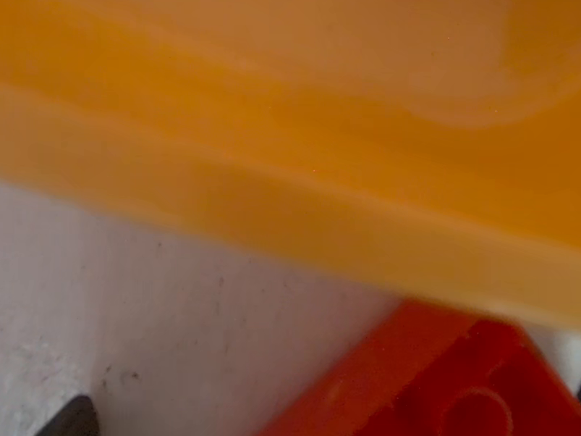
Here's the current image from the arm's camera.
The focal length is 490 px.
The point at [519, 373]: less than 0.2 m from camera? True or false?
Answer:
True.
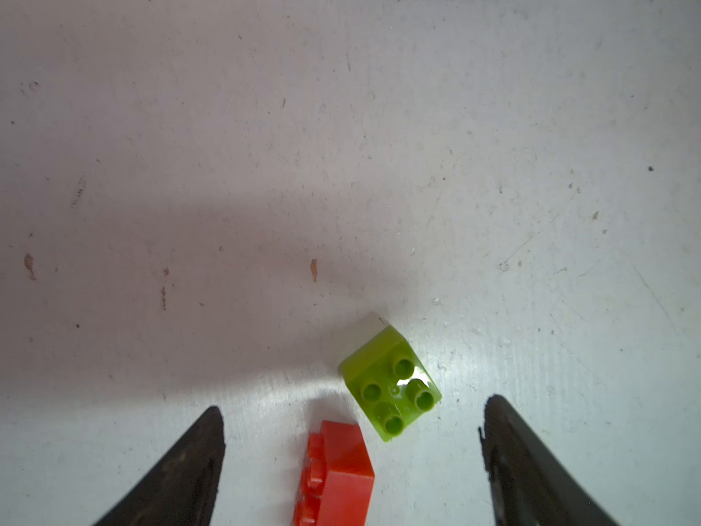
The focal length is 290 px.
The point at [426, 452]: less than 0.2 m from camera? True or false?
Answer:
True.
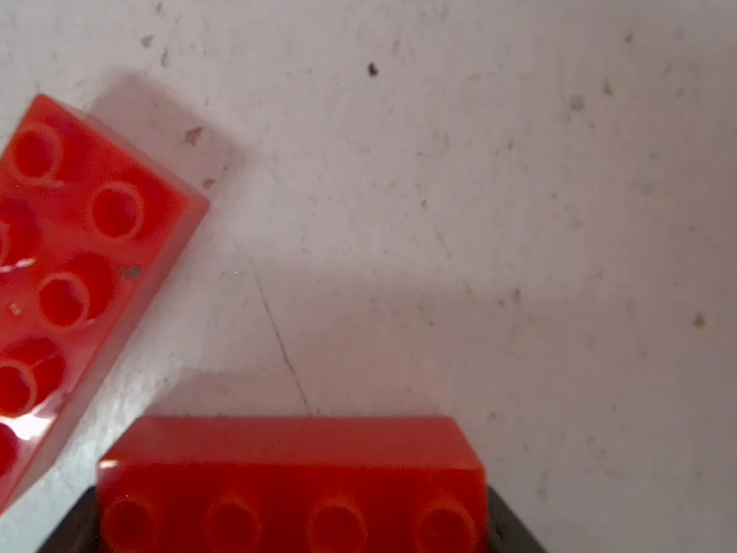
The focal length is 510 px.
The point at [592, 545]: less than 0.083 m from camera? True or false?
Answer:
False.
